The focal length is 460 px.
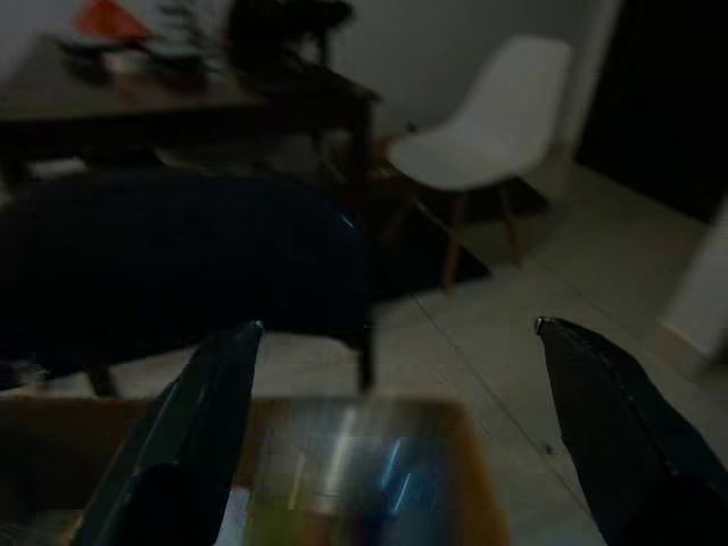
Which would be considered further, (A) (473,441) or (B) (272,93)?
(B) (272,93)

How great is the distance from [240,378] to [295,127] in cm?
90.4

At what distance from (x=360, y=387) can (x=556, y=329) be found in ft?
1.621

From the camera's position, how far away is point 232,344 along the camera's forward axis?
9.2cm

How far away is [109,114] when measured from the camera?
32.39 inches

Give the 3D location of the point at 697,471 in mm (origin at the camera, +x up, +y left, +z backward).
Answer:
(-27, -46, -64)

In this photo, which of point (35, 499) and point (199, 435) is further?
point (35, 499)

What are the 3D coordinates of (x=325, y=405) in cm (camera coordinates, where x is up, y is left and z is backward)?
(-13.6, 3.5, -47.7)

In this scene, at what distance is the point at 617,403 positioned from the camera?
0.077 metres

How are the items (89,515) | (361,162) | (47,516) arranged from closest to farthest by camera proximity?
(89,515)
(47,516)
(361,162)

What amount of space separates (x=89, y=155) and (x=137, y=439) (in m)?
0.917

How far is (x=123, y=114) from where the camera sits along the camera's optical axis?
2.709ft

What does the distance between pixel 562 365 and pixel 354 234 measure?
45.9cm

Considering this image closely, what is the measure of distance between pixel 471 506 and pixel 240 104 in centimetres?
76.6

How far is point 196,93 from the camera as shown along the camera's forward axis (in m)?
0.920

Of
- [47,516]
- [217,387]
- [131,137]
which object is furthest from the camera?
[131,137]

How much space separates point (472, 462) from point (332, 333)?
0.216 m

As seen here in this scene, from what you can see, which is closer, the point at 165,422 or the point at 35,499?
the point at 165,422

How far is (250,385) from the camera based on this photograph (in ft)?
0.339

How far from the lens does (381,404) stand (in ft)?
1.562

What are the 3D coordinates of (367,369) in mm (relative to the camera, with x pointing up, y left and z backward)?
(-120, -9, -576)

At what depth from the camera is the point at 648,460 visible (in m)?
0.069

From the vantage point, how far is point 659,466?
6.7 cm
